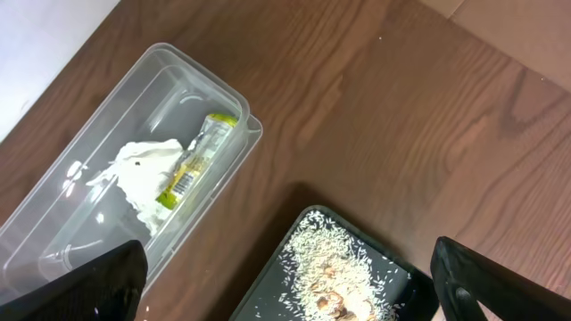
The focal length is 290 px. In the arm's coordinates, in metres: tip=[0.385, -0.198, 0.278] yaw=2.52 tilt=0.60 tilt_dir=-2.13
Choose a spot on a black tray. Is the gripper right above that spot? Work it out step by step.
Black tray: at (409, 290)
Where the gripper would land: (292, 223)
Offset right in the picture ≈ 0.146 m
Offset up in the picture ≈ -0.082 m
Picture right, in the arm's axes = (cos(yaw), sin(yaw)) = (cos(2.52), sin(2.52)) = (-0.813, 0.582)
Picture up, in the arm's axes = (-sin(yaw), cos(yaw)) = (-0.582, -0.813)
Move = offset right · picture right + offset up · picture up = 0.146 · (-0.813, 0.582) + (-0.082) · (-0.582, -0.813) = (-0.071, 0.152) m
Target = tip + move = (0.385, -0.198) + (-0.071, 0.152) = (0.314, -0.046) m
Length of the move = √((-0.071)² + 0.152²) = 0.168 m
Lined up (within 0.02 m)? 0.168 ≥ 0.02, so no
